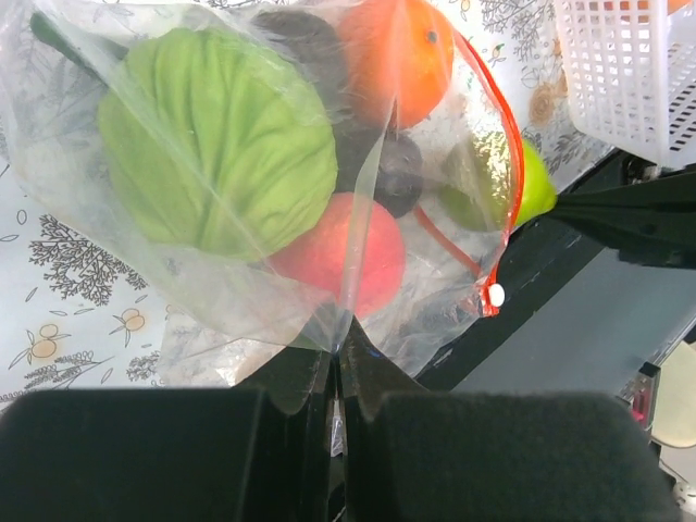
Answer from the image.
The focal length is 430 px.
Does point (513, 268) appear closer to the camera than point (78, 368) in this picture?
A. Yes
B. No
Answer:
B
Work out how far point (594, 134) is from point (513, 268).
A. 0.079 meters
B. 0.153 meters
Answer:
B
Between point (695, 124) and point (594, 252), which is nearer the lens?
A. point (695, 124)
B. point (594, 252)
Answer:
A
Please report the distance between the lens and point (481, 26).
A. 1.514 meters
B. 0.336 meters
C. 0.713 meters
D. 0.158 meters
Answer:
B
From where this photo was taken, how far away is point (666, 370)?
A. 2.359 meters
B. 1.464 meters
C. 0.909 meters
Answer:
C
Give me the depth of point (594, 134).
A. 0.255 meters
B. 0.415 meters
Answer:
B
